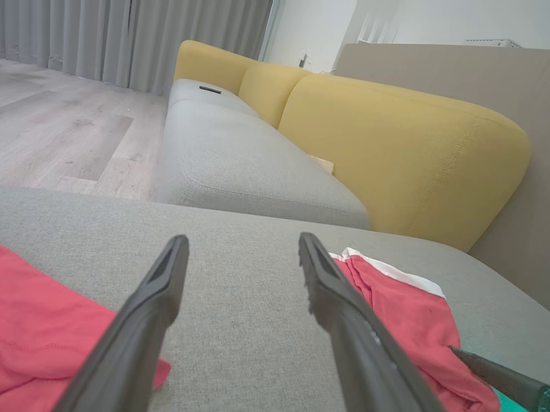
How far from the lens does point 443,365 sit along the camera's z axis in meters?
0.232

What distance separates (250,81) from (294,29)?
673 mm

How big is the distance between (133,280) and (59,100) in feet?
7.880

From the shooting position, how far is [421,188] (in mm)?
773

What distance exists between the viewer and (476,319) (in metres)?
0.397

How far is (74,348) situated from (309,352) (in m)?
0.183

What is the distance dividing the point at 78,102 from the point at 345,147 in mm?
2115

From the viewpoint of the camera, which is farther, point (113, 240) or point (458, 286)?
point (458, 286)

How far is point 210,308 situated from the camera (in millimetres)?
249

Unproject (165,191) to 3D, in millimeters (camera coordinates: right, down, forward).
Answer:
(-273, -37, 680)

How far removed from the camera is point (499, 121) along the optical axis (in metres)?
0.741

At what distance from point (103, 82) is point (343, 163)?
325.4cm

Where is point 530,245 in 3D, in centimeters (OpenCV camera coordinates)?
(68.5, 10.6, 79.9)

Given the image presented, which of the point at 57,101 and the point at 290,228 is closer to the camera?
the point at 290,228

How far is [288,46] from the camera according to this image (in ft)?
8.625

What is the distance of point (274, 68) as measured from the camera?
195.6 cm

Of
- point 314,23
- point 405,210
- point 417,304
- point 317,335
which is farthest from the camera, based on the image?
point 314,23

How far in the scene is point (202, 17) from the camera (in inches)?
123.39

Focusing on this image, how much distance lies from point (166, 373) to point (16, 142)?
5.093 ft

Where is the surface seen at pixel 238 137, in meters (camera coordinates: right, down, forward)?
(-0.125, -0.231, 0.948)

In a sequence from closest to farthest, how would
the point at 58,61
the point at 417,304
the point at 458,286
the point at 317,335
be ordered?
1. the point at 317,335
2. the point at 417,304
3. the point at 458,286
4. the point at 58,61

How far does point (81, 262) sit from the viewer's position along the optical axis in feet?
0.798

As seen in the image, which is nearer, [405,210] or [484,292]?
[484,292]
